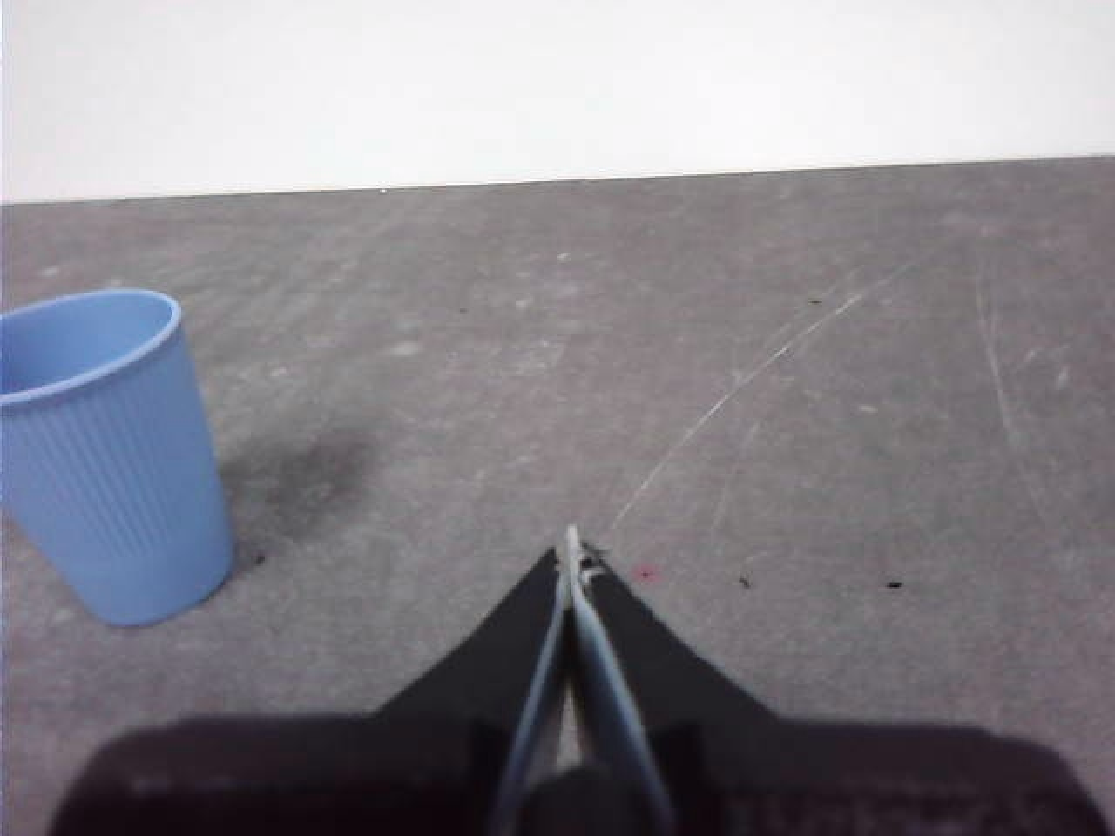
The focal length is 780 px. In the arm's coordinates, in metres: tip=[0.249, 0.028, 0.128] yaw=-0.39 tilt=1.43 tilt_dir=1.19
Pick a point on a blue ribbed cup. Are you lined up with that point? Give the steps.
Blue ribbed cup: at (110, 483)
Spot straight below the gripper: below the picture
Error right in the picture ~ -0.152 m
Error up in the picture ~ 0.108 m
Picture right, in the arm's axes = (cos(yaw), sin(yaw)) = (cos(-0.39), sin(-0.39)) = (0.925, -0.380)
Picture up, in the arm's axes = (-sin(yaw), cos(yaw)) = (0.380, 0.925)
Move = error right * picture right + error up * picture up = -0.152 * (0.925, -0.380) + 0.108 * (0.380, 0.925) = (-0.100, 0.158) m
Goal = tip + move = (0.249, 0.028) + (-0.100, 0.158) = (0.149, 0.186) m
Length of the move = sqrt((-0.100)**2 + 0.158**2) = 0.187 m
Lined up (within 0.02 m)? 0.187 >= 0.02, so no
